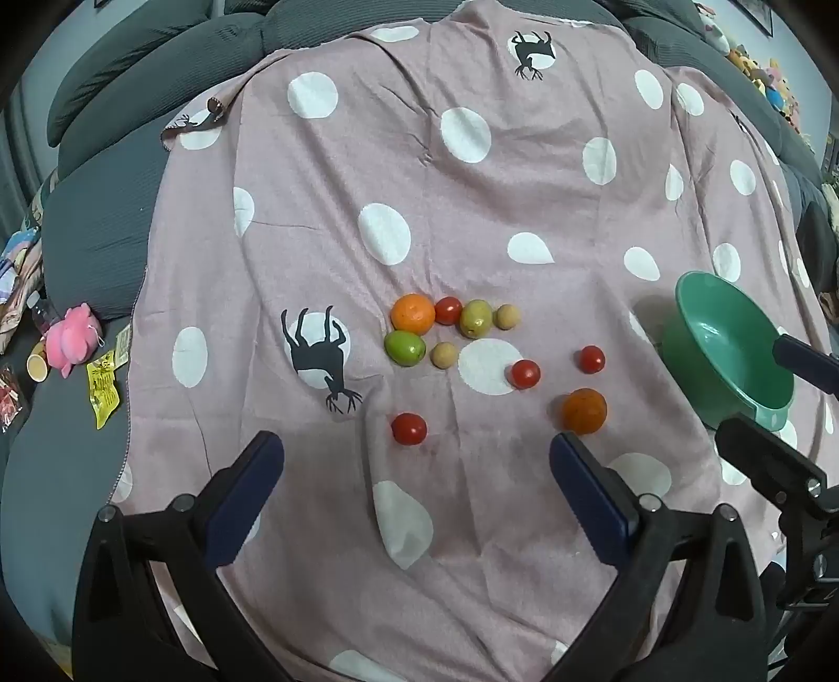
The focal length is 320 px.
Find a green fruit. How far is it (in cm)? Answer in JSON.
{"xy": [406, 349], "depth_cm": 31.1}
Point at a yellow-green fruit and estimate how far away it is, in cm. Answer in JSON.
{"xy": [444, 353], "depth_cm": 31.2}
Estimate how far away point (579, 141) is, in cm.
32.7
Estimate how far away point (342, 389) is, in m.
0.275
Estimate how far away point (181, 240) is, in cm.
30.7
